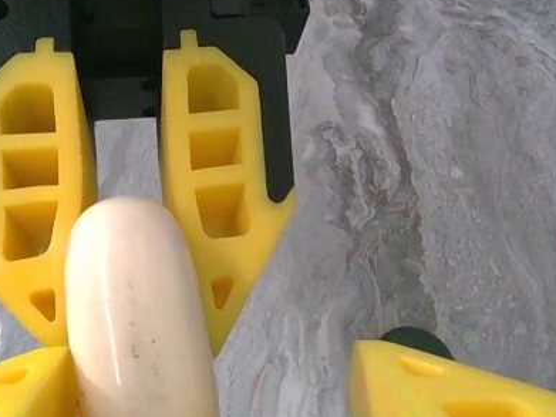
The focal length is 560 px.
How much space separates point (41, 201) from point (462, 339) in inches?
12.94

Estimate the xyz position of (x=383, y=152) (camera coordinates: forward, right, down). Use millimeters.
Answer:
(456, 83, -45)

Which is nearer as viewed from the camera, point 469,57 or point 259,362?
point 259,362

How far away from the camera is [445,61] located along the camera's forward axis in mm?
528

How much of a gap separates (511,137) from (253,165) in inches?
16.66

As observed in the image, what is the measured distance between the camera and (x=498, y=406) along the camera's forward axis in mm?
77

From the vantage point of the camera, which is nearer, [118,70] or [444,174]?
[118,70]

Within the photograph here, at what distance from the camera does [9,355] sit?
1.074 ft

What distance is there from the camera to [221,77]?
11.6 centimetres

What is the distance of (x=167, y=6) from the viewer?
0.116m

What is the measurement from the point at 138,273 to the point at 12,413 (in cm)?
2.6

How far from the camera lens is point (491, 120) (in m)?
0.492

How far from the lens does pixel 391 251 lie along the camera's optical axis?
1.331 ft

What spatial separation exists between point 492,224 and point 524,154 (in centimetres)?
8.2

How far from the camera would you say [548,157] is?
0.475m

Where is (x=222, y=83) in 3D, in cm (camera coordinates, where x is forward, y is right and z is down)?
(11.7, -1.2, -2.7)

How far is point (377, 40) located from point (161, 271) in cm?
49.2

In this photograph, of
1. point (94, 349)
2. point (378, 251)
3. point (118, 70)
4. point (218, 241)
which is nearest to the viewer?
point (94, 349)

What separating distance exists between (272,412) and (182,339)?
0.268 m

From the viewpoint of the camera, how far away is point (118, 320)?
8.2 centimetres

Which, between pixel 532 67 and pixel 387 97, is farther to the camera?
pixel 532 67

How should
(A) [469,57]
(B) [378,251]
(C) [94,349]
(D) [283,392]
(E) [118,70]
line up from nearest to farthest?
(C) [94,349], (E) [118,70], (D) [283,392], (B) [378,251], (A) [469,57]

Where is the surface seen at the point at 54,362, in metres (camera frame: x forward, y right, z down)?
(0.083, -0.034, 0.023)
